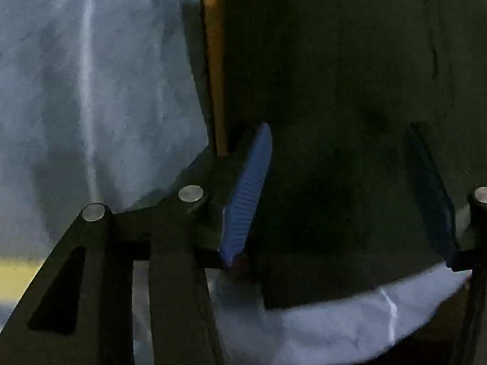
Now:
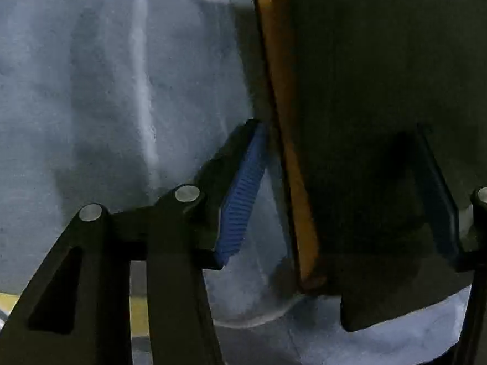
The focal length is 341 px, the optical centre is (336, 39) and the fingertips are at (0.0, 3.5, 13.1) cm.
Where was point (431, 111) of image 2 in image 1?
[369, 111]
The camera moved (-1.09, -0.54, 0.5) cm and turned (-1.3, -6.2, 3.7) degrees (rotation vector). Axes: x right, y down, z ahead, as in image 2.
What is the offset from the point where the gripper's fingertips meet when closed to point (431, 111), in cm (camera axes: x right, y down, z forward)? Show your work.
Same point in image 1: (369, 111)
Lens distortion: too large to triangulate
Depth by eye: about 12.9 cm
Right of the camera: about 3.8 cm
Down from the camera: about 2.9 cm
Offset = (right, down, depth) - fingertips = (3.8, 2.9, 12.9) - (0.0, 3.5, 13.1) = (3.8, -0.6, -0.2) cm
Between the fingers? maybe
